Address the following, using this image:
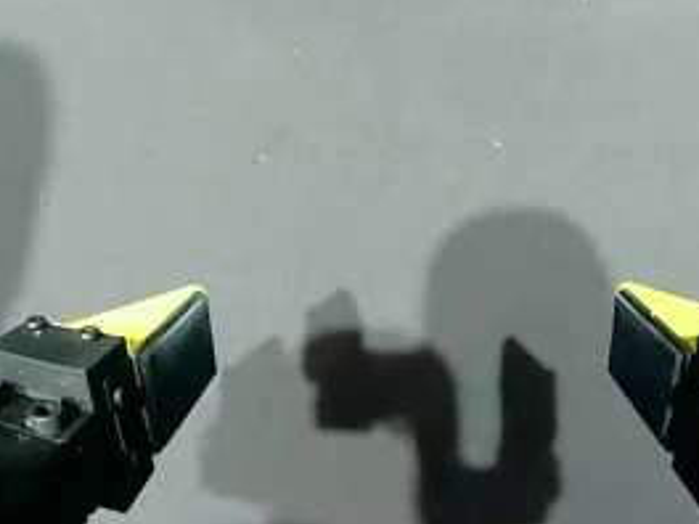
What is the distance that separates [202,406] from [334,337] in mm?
63

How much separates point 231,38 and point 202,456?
0.621 feet

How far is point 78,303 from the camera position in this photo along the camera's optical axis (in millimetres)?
238

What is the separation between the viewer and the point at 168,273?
23.5 centimetres

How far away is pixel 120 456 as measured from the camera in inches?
3.39

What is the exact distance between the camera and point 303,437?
0.218m

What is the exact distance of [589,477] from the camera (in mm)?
201

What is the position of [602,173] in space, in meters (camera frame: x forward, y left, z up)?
(0.216, -0.105, 0.033)

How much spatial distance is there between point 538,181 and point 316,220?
0.304 feet

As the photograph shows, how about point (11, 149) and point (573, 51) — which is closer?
point (573, 51)

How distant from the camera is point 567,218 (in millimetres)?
216

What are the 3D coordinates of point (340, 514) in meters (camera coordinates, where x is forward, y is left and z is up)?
(0.212, 0.006, -0.104)

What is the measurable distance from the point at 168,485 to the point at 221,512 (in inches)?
0.98

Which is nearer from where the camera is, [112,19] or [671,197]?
[671,197]

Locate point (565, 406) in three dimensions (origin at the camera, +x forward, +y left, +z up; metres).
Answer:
(0.206, -0.081, -0.061)

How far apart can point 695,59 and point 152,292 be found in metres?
0.268

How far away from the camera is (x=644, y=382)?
0.094 m

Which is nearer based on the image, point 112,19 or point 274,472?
point 274,472

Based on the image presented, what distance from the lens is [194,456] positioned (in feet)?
0.730

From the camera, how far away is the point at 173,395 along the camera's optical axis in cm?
10.8

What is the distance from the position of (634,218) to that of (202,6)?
225mm
